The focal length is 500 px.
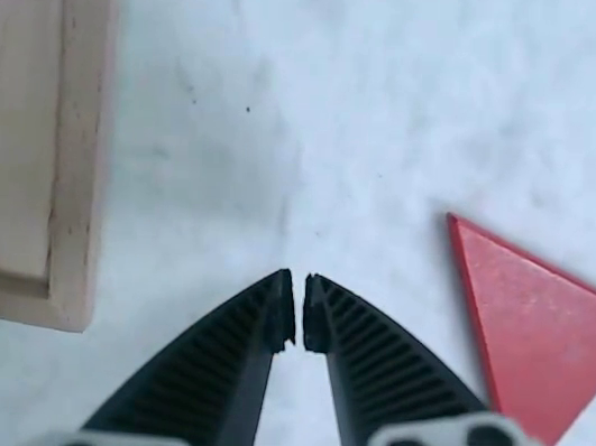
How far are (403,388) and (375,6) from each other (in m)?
0.091

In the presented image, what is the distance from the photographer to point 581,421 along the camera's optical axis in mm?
160

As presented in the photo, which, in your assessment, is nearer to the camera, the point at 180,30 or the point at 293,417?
the point at 180,30

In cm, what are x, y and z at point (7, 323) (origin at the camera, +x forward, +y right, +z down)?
(15.8, -8.7, 3.0)

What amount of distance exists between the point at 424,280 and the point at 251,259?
51 millimetres

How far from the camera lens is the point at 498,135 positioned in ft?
0.438

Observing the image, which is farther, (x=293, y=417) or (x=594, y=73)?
(x=293, y=417)

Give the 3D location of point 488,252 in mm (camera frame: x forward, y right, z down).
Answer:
(136, 52, 8)

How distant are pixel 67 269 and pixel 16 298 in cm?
1.8

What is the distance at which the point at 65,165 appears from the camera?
0.138 m

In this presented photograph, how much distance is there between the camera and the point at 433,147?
135mm

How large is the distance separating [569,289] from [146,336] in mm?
124

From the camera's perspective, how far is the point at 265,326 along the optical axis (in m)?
0.110

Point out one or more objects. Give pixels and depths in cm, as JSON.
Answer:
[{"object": "red triangle", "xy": [539, 324], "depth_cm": 14.2}]

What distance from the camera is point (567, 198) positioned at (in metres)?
0.138

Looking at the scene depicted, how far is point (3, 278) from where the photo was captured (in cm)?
15.0

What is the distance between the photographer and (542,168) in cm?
13.6
